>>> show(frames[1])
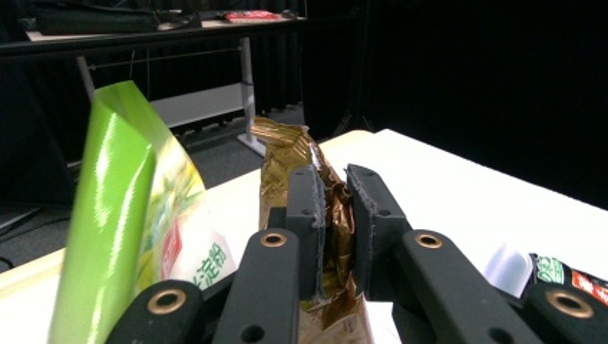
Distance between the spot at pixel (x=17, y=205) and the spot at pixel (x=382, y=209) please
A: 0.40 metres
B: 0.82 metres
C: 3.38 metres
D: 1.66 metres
D
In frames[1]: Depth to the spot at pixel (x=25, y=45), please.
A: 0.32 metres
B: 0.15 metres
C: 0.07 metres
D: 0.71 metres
D
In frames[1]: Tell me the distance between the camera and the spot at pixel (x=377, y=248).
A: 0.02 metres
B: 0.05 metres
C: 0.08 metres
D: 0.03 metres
C
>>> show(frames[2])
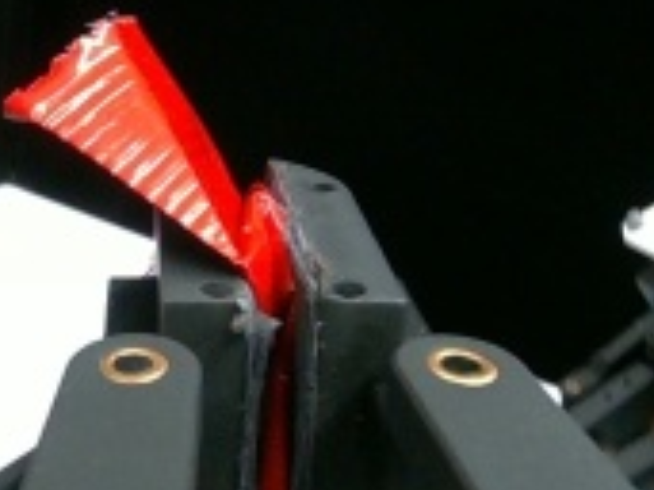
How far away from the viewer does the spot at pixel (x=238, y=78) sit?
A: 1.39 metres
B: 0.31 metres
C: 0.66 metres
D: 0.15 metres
A
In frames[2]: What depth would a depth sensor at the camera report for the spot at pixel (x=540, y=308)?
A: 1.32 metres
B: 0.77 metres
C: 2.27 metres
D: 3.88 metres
A
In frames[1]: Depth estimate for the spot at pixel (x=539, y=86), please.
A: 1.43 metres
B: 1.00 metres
B
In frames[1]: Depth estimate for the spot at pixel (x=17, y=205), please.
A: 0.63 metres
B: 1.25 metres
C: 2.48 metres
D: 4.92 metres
B
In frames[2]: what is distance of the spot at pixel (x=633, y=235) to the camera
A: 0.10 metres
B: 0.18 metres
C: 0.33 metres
C
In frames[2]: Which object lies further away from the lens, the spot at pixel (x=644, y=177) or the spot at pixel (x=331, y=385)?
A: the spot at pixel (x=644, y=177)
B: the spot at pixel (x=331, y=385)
A
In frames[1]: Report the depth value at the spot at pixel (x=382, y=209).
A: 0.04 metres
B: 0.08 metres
B
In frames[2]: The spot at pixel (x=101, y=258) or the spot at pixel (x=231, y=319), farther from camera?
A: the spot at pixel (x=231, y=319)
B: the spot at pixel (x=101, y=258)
B
